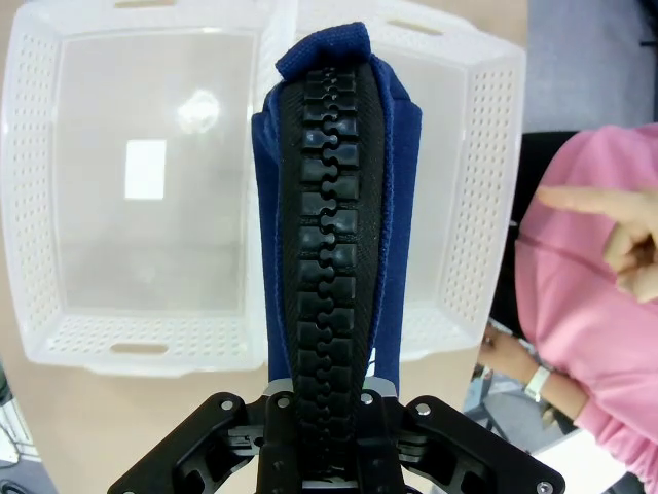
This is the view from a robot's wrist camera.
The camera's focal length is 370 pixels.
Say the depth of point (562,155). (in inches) 17.8 in
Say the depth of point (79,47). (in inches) 9.5 in
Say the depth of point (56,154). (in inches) 10.4 in
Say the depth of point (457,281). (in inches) 14.7 in
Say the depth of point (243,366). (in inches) 11.3 in
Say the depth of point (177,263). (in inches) 12.7 in
